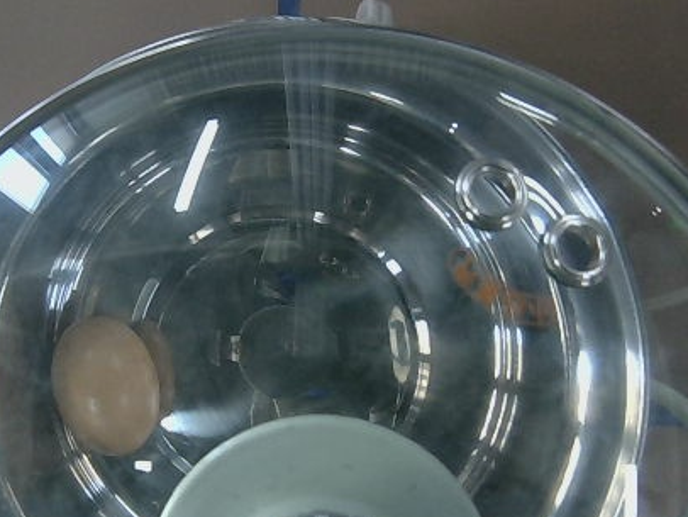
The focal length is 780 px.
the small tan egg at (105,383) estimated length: 56mm
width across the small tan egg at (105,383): 40mm
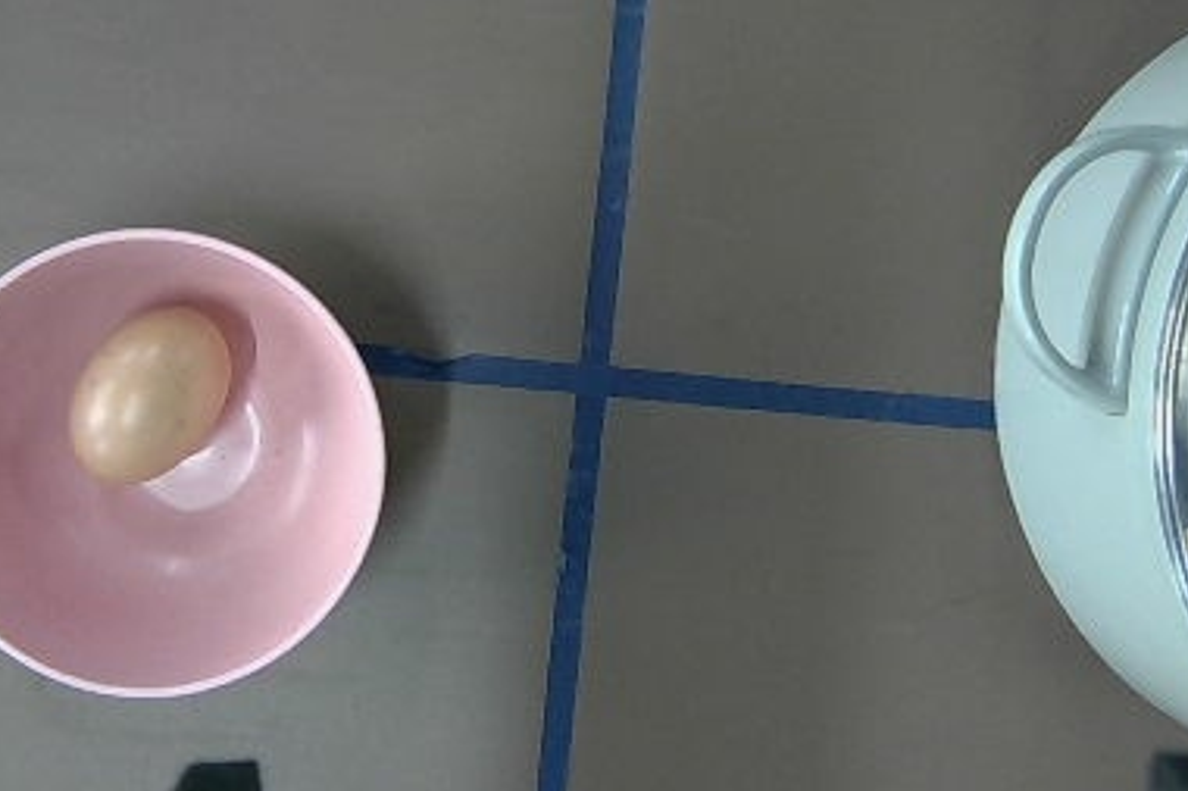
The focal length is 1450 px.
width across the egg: 56mm
